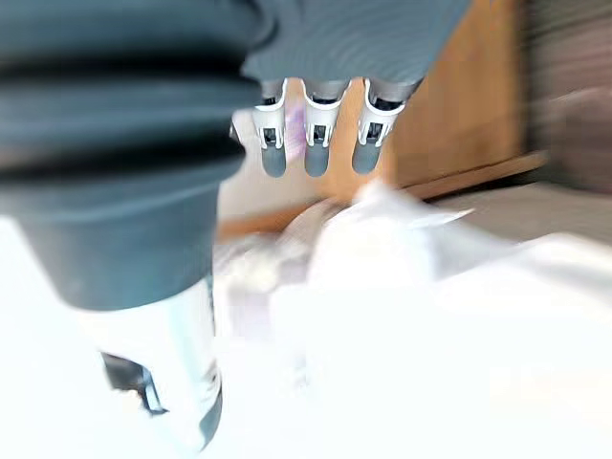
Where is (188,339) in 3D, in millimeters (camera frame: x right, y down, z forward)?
(-32, 29, 84)

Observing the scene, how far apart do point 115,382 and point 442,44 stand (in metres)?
0.126

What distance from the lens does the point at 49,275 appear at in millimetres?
66

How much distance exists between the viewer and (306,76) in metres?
0.072

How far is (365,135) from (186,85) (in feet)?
0.369

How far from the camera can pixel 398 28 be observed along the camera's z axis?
6.2 cm

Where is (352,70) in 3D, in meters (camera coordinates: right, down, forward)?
(0.013, -0.042, 0.072)

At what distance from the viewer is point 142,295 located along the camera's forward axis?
0.071 m

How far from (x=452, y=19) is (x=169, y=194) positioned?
71mm

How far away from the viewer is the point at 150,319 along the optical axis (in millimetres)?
76

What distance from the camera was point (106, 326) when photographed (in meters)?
0.074

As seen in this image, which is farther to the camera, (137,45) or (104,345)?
(104,345)

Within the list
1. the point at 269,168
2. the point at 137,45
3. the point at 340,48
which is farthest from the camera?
the point at 269,168

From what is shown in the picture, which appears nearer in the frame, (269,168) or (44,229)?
(44,229)

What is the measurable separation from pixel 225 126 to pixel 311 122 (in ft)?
0.336

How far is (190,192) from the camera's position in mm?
62

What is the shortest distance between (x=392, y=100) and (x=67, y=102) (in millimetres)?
104

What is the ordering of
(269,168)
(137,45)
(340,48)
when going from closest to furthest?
(137,45)
(340,48)
(269,168)

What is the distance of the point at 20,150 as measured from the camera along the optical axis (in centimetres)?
4.8

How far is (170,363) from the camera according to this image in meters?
0.085

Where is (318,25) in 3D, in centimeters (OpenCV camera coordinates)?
(0.4, -4.3, 5.8)

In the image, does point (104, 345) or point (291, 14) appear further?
point (104, 345)

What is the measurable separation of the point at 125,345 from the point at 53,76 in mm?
65
